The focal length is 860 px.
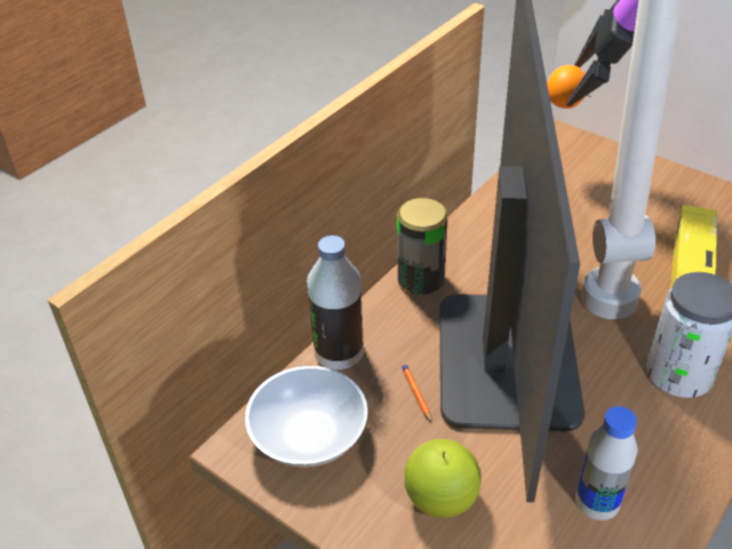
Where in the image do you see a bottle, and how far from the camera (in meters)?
(607,464), 0.857 meters

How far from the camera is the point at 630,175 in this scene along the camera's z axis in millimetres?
1014

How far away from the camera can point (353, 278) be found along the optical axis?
3.313 feet

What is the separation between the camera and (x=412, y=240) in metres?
1.114

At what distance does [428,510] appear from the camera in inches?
35.32

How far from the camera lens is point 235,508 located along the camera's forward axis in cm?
147.4

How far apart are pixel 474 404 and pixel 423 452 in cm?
14.3

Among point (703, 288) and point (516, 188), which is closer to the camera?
point (516, 188)

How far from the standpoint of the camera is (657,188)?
1341 millimetres

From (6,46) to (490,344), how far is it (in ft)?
6.159

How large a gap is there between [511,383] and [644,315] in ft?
0.743

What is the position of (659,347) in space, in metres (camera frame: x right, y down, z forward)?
(0.346, 0.086, 1.018)

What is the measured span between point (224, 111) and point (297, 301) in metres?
1.605

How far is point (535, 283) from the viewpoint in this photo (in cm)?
81.1

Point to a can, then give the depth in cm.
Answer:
(421, 246), 111.6 cm

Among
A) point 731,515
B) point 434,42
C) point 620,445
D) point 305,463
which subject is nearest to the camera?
point 620,445

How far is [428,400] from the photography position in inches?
41.23

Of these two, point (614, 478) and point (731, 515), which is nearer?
point (614, 478)

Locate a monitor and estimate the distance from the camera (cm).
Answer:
(519, 283), 93.9 cm

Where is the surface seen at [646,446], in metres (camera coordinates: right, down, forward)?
(0.322, 0.197, 0.990)
